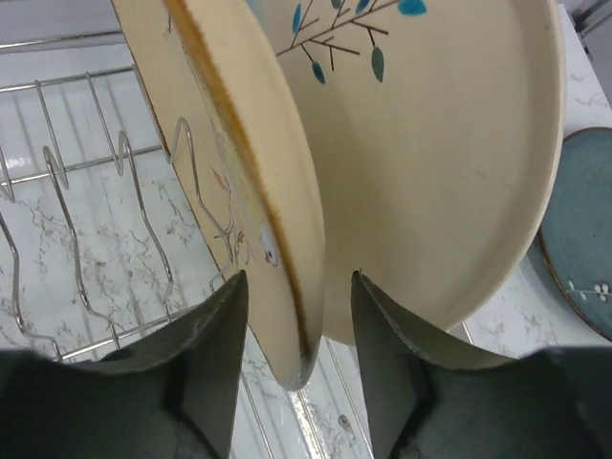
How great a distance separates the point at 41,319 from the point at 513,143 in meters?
0.270

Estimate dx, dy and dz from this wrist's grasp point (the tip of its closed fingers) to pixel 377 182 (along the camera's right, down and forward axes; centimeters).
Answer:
(3.2, -4.1, 0.6)

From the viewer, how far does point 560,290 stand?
306 millimetres

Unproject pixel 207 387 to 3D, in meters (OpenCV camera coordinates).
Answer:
(-0.022, 0.036, 0.086)

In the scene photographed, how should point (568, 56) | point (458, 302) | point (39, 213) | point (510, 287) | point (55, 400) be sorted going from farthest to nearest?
point (568, 56), point (510, 287), point (39, 213), point (458, 302), point (55, 400)

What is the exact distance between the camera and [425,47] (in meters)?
0.132

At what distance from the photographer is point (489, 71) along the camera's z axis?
4.65 inches

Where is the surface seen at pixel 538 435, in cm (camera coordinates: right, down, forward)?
(2.3, 2.0, 3.7)

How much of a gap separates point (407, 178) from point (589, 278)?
30.1 cm

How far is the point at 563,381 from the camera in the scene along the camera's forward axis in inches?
1.31

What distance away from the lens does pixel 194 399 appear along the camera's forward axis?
0.248 feet

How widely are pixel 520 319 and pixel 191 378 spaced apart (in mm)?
329

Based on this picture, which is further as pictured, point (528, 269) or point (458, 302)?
point (528, 269)

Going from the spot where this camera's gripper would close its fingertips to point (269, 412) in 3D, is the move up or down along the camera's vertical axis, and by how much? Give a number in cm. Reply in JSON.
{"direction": "down", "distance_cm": 10.4}

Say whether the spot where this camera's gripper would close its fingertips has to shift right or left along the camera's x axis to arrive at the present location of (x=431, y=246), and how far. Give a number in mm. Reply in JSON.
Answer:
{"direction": "right", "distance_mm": 50}

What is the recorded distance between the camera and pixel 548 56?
10.4 centimetres

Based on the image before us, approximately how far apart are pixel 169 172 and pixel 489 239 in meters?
0.222

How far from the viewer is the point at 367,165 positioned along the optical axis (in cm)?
15.6

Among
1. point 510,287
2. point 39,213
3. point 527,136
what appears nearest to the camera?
point 527,136

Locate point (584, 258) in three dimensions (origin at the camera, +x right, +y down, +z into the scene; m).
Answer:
(0.261, 0.026, 0.345)

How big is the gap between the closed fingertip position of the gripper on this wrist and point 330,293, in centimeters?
3.3

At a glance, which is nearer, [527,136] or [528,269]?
[527,136]

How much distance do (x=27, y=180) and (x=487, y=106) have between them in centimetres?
27.4

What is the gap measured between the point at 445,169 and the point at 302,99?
0.073m

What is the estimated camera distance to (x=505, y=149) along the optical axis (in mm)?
119

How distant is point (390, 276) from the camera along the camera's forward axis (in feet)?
0.509

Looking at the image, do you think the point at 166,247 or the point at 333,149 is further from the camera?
the point at 166,247
